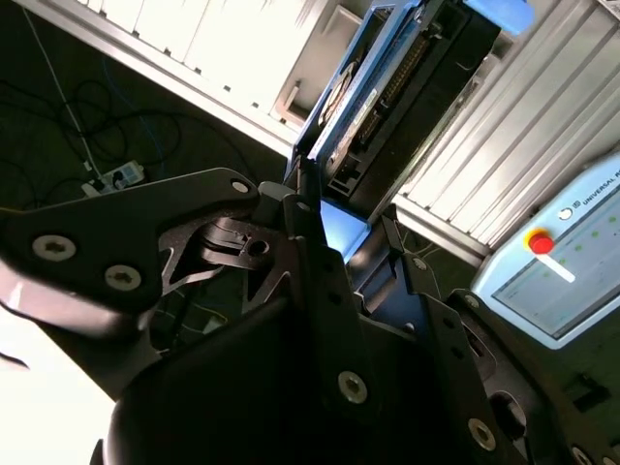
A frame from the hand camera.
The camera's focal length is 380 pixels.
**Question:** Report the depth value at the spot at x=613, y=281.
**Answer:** 57.0 centimetres

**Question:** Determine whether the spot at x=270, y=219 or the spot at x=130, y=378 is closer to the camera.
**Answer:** the spot at x=130, y=378

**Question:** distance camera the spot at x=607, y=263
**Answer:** 55.7 centimetres

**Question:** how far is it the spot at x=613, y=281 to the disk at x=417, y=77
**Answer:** 62.7 centimetres

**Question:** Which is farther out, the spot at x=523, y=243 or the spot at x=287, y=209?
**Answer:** the spot at x=523, y=243

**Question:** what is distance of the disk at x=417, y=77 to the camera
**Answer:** 12.6 centimetres

